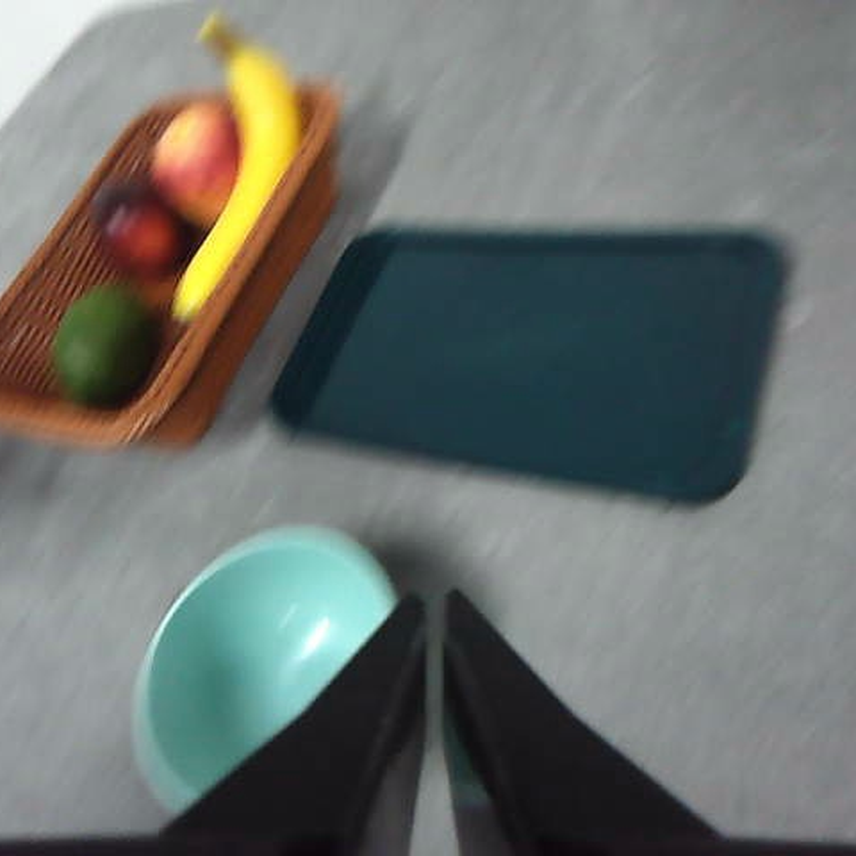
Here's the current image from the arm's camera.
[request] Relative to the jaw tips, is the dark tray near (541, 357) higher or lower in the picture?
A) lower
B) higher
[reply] B
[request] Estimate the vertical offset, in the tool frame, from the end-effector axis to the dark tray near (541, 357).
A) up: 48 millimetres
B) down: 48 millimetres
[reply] B
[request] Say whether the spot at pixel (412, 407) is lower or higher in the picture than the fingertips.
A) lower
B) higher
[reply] B
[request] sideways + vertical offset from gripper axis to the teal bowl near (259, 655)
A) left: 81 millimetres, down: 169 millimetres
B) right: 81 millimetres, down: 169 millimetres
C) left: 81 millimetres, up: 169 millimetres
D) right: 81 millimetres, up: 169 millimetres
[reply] A
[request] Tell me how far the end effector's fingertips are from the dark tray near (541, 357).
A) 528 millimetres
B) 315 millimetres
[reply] B
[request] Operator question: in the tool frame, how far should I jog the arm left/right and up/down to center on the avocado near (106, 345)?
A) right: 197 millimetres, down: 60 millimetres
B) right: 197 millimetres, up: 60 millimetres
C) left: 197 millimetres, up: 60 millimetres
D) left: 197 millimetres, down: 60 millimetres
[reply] D
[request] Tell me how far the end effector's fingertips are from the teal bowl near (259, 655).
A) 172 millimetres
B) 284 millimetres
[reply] B
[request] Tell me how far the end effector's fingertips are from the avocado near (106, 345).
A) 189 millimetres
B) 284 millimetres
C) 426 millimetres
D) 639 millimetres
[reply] C
